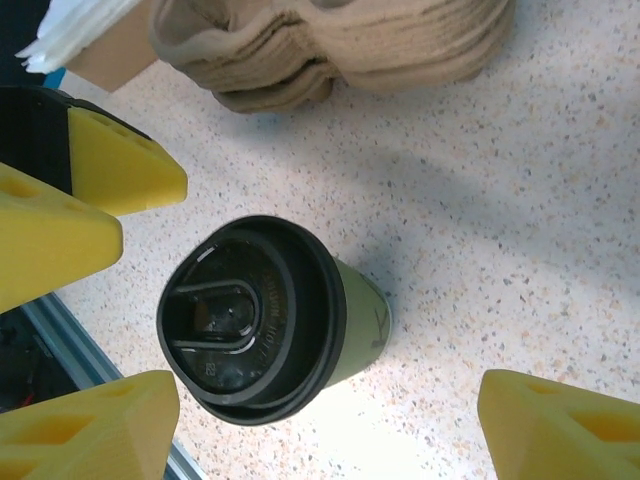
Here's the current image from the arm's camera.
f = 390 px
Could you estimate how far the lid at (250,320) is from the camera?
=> About 6.1 inches
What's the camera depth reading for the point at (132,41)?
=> About 15.8 inches
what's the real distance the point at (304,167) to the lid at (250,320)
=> About 6.9 inches
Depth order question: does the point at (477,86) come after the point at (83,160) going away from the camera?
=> Yes
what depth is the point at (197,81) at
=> About 10.3 inches
